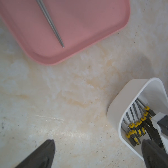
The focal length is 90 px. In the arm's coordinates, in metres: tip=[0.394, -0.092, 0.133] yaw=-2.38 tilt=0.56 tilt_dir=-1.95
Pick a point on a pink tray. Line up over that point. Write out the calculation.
Pink tray: at (81, 29)
Going straight down, the gripper lands at: (66, 100)
Error right in the picture ≈ 0.037 m
Error up in the picture ≈ 0.128 m
Picture right, in the arm's axes = (cos(yaw), sin(yaw)) = (cos(-2.38), sin(-2.38)) = (-0.724, -0.690)
Picture up, in the arm's axes = (-sin(yaw), cos(yaw)) = (0.690, -0.724)
Move = error right * picture right + error up * picture up = 0.037 * (-0.724, -0.690) + 0.128 * (0.690, -0.724) = (0.062, -0.118) m
New position = tip + move = (0.394, -0.092) + (0.062, -0.118) = (0.456, -0.210) m
Length of the move = sqrt(0.062^2 + (-0.118)^2) = 0.133 m
Lined up before moving (within 0.02 m)? 0.133 >= 0.02, so no
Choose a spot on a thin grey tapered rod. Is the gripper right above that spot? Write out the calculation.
Thin grey tapered rod: at (51, 22)
Going straight down, the gripper lands at: (66, 100)
Error right in the picture ≈ -0.016 m
Error up in the picture ≈ 0.128 m
Picture right, in the arm's axes = (cos(yaw), sin(yaw)) = (cos(-2.38), sin(-2.38)) = (-0.724, -0.690)
Picture up, in the arm's axes = (-sin(yaw), cos(yaw)) = (0.690, -0.724)
Move = error right * picture right + error up * picture up = -0.016 * (-0.724, -0.690) + 0.128 * (0.690, -0.724) = (0.100, -0.082) m
New position = tip + move = (0.394, -0.092) + (0.100, -0.082) = (0.494, -0.174) m
Length of the move = sqrt(0.100^2 + (-0.082)^2) = 0.129 m
Lined up (within 0.02 m)? 0.129 >= 0.02, so no
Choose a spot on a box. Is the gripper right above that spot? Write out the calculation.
Box: at (125, 105)
Going straight down, the gripper lands at: (66, 100)
Error right in the picture ≈ 0.103 m
Error up in the picture ≈ -0.007 m
Picture right, in the arm's axes = (cos(yaw), sin(yaw)) = (cos(-2.38), sin(-2.38)) = (-0.724, -0.690)
Picture up, in the arm's axes = (-sin(yaw), cos(yaw)) = (0.690, -0.724)
Move = error right * picture right + error up * picture up = 0.103 * (-0.724, -0.690) + (-0.007) * (0.690, -0.724) = (-0.079, -0.066) m
New position = tip + move = (0.394, -0.092) + (-0.079, -0.066) = (0.315, -0.158) m
Length of the move = sqrt((-0.079)^2 + (-0.066)^2) = 0.103 m
Lined up (within 0.02 m)? 0.103 >= 0.02, so no
